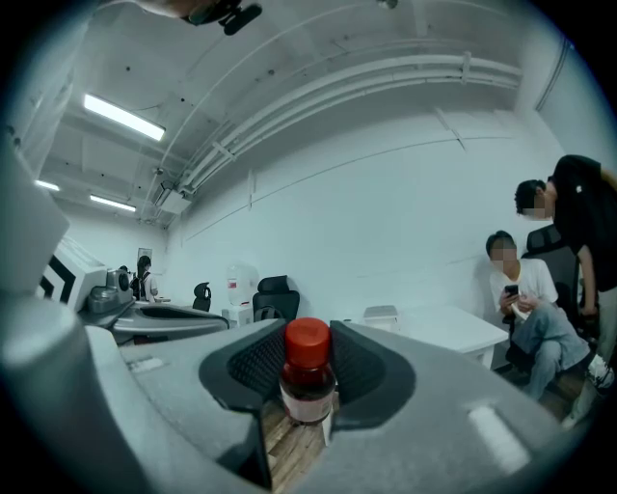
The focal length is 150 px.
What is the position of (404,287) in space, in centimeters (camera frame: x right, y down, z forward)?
(71.2, 31.2, 97.0)

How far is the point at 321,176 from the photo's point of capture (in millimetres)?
1463

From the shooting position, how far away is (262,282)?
1.402 m

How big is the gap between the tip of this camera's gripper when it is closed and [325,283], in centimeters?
118.2

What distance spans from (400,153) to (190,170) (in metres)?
3.225

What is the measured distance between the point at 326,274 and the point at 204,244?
228.3cm

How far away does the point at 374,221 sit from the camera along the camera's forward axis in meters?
1.157

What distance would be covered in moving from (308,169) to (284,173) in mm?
341

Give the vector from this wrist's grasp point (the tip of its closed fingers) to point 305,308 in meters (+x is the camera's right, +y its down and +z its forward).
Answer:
(-0.040, 0.525, 1.177)

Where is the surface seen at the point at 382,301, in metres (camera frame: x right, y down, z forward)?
(0.556, 0.431, 1.020)

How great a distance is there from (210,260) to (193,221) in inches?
55.65

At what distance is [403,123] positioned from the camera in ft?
3.774

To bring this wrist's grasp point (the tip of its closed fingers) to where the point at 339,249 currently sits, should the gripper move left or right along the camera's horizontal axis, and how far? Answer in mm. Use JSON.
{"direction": "right", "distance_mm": 263}

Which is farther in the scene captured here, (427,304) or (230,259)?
(230,259)

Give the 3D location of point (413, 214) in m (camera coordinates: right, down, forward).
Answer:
(0.833, -0.252, 1.025)

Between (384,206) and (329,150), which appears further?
(329,150)

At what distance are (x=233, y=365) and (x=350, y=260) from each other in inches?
47.15

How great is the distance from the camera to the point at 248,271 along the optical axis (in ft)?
5.090

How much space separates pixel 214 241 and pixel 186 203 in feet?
5.008

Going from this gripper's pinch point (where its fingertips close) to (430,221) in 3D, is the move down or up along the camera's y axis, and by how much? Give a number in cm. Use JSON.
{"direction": "up", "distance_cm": 24.6}

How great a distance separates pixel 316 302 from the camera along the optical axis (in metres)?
1.248

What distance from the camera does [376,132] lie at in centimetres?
127.3

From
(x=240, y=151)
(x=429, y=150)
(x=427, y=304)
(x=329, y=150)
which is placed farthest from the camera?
(x=240, y=151)

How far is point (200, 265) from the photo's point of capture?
2.247 meters

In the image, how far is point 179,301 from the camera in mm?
2544

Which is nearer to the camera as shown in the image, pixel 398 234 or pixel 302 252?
pixel 398 234

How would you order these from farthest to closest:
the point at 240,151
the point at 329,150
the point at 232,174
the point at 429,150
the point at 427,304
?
the point at 232,174 → the point at 240,151 → the point at 329,150 → the point at 429,150 → the point at 427,304
